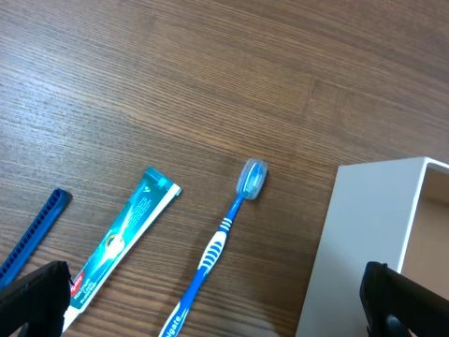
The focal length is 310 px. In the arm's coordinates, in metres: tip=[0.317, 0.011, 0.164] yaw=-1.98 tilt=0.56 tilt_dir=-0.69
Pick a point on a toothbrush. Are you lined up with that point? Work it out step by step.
Toothbrush: at (253, 174)
Going straight down, the gripper lands at: (181, 223)
Gap right in the picture ~ 0.060 m
Gap up in the picture ~ 0.043 m
Picture right, in the arm's axes = (cos(yaw), sin(yaw)) = (cos(-1.98), sin(-1.98)) = (-0.398, -0.917)
Picture up, in the arm's axes = (-sin(yaw), cos(yaw)) = (0.917, -0.398)
Move = gap right * picture right + gap up * picture up = 0.060 * (-0.398, -0.917) + 0.043 * (0.917, -0.398) = (0.016, -0.072) m
New position = tip + move = (0.317, 0.011) + (0.016, -0.072) = (0.333, -0.061) m
Length of the move = sqrt(0.016**2 + (-0.072)**2) = 0.074 m
Lined up (within 0.02 m)? 0.074 >= 0.02, so no
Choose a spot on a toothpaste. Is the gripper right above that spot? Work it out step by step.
Toothpaste: at (155, 192)
Going straight down, the gripper lands at: (181, 223)
Gap right in the picture ~ -0.023 m
Gap up in the picture ~ 0.027 m
Picture right, in the arm's axes = (cos(yaw), sin(yaw)) = (cos(-1.98), sin(-1.98)) = (-0.398, -0.917)
Picture up, in the arm's axes = (-sin(yaw), cos(yaw)) = (0.917, -0.398)
Move = gap right * picture right + gap up * picture up = -0.023 * (-0.398, -0.917) + 0.027 * (0.917, -0.398) = (0.034, 0.010) m
New position = tip + move = (0.317, 0.011) + (0.034, 0.010) = (0.351, 0.021) m
Length of the move = sqrt(0.034**2 + 0.010**2) = 0.035 m
Lined up (within 0.02 m)? 0.035 >= 0.02, so no
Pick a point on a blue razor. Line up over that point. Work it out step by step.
Blue razor: at (60, 197)
Going straight down, the gripper lands at: (181, 223)
Gap right in the picture ~ -0.099 m
Gap up in the picture ~ 0.022 m
Picture right, in the arm's axes = (cos(yaw), sin(yaw)) = (cos(-1.98), sin(-1.98)) = (-0.398, -0.917)
Picture up, in the arm's axes = (-sin(yaw), cos(yaw)) = (0.917, -0.398)
Move = gap right * picture right + gap up * picture up = -0.099 * (-0.398, -0.917) + 0.022 * (0.917, -0.398) = (0.060, 0.082) m
New position = tip + move = (0.317, 0.011) + (0.060, 0.082) = (0.377, 0.093) m
Length of the move = sqrt(0.060**2 + 0.082**2) = 0.102 m
Lined up before moving (within 0.02 m)? 0.102 >= 0.02, so no
